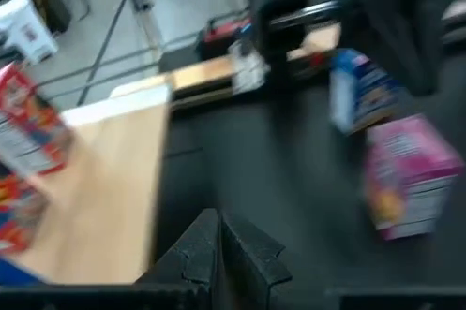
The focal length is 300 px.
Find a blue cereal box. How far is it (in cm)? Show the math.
Position in the image: (364, 89)
Endpoints: (330, 91), (398, 91)
Span in the image = 398 - 330 = 68 px
Real span ≈ 9.1 cm
Depth = focal length · real span / span in the image = 300 · 9.1 / 68 = 40.1 cm
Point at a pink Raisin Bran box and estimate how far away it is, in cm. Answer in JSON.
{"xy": [414, 165], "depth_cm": 26.6}
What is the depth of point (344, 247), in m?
0.359
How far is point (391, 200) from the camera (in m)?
0.309
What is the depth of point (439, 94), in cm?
45.3
